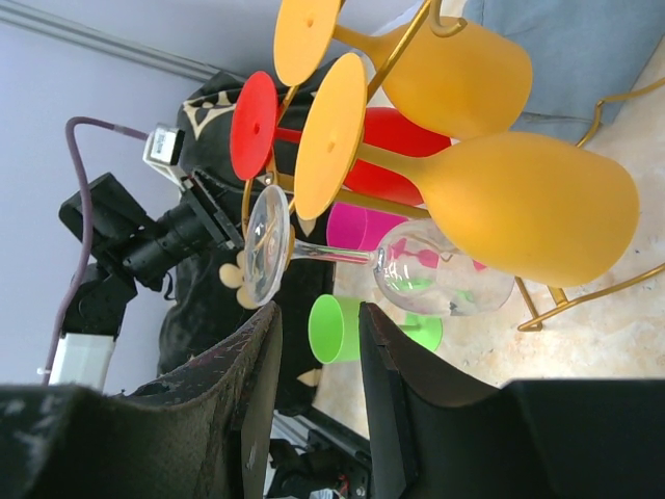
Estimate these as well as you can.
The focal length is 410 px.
Find which of the spot at pixel (567, 146) and the spot at pixel (142, 92) lies farther from the camera.
The spot at pixel (142, 92)

Is the spot at pixel (182, 250) further away from the camera than the spot at pixel (27, 199)?
No

Please tell me the depth of the spot at pixel (30, 35) as seen from the camera. Report lengths in cm. A rough figure will do.
75 centimeters

For this image, is the camera closer to the spot at pixel (12, 158) or not, when compared with the spot at pixel (218, 401)?
No

